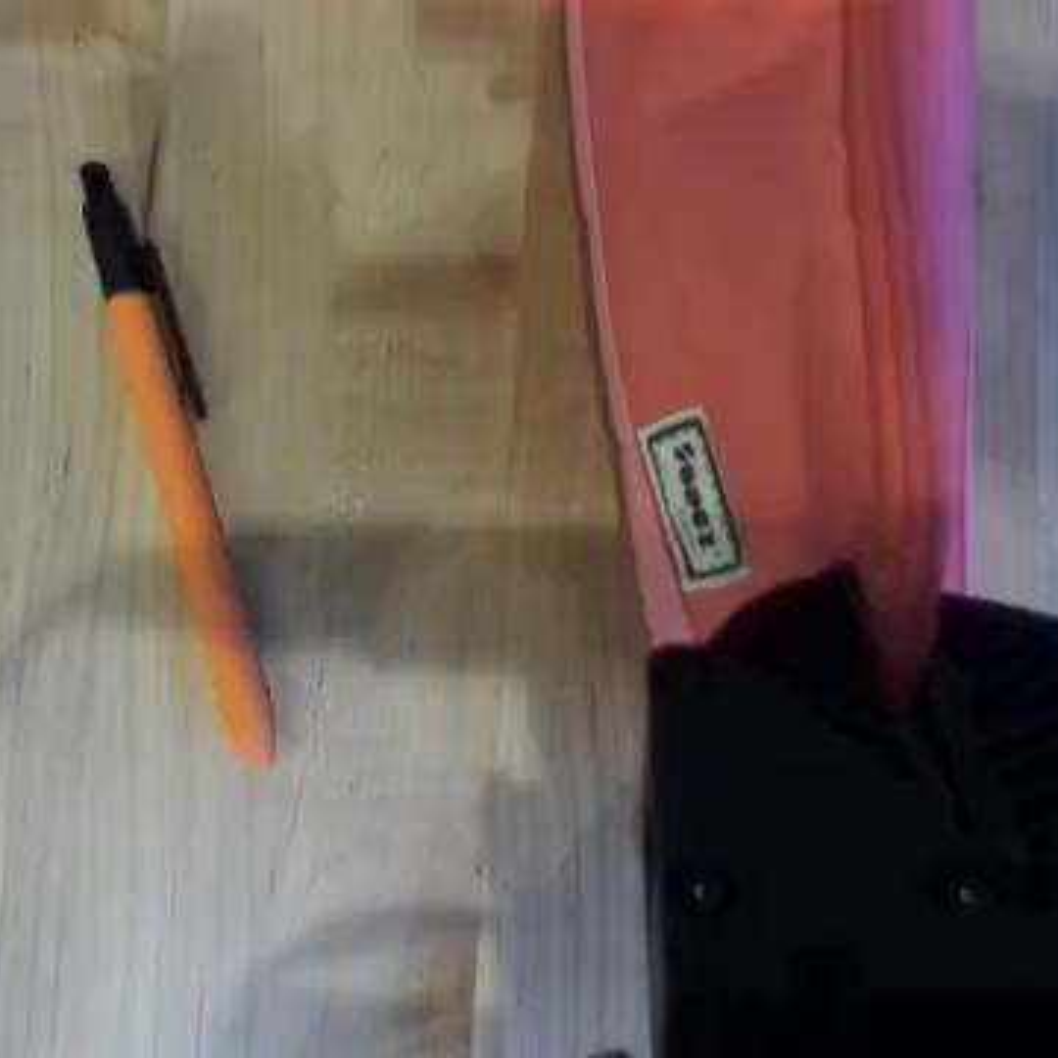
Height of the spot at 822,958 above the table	169 mm
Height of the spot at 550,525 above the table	0 mm
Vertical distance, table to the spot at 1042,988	179 mm
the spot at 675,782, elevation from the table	147 mm
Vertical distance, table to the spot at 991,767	146 mm
